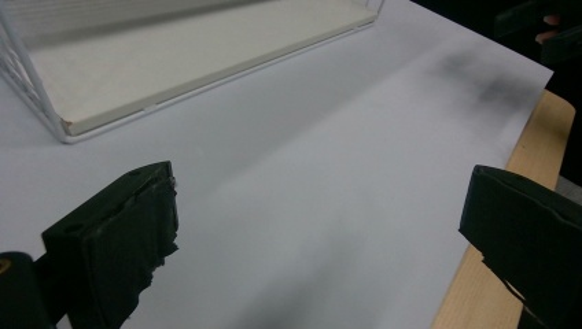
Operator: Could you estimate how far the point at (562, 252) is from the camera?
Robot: Roughly 61 mm.
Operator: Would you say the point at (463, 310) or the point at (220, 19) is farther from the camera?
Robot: The point at (220, 19).
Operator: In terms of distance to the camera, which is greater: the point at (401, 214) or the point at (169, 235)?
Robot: The point at (401, 214).
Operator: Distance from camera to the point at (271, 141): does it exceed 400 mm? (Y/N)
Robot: N.
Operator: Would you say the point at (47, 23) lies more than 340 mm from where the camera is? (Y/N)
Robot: N.
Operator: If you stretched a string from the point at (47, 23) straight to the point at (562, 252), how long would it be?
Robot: Roughly 323 mm.
